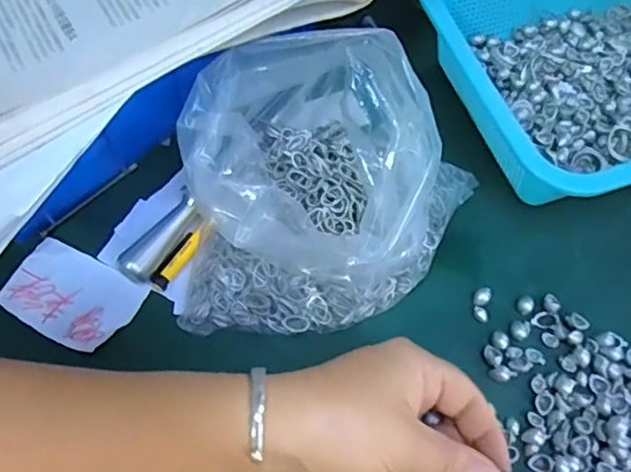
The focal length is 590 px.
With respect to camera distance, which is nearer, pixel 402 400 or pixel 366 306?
pixel 402 400

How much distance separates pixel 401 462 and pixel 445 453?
2.2 centimetres

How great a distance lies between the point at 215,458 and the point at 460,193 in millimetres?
234

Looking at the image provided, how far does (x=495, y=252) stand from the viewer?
0.381m

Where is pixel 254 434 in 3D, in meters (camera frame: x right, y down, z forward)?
(-0.026, 0.085, 0.255)

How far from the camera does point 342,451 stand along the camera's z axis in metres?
0.254

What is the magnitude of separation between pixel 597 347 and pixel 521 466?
87 millimetres

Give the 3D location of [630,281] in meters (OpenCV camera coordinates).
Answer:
(0.204, 0.029, 0.385)

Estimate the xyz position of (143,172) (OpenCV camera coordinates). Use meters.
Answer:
(-0.118, -0.044, 0.407)

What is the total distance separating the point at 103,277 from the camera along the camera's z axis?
35.8cm

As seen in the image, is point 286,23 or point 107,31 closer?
point 107,31

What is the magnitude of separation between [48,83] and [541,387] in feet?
1.028

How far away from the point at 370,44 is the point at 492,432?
20.6 centimetres

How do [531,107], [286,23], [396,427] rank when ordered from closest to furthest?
[396,427], [286,23], [531,107]

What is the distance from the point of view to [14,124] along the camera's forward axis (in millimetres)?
289

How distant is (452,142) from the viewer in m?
0.422

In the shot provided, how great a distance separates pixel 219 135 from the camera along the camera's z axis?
35.6 centimetres

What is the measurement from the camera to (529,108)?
1.378ft

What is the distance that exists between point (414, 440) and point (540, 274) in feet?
0.546

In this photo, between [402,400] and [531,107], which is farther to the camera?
[531,107]

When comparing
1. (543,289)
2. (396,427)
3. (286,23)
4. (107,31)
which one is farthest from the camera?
(543,289)

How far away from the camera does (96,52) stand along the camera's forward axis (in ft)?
0.992

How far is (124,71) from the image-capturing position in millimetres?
299
